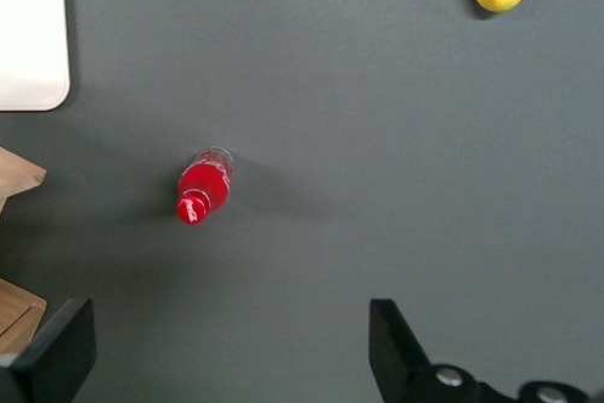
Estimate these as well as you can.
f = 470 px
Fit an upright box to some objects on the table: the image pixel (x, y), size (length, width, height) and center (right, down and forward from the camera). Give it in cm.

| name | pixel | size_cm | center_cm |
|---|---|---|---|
| red soda bottle | [203, 186] | [4.5, 4.2, 18.7] | [-10.0, -2.8, 49.9] |

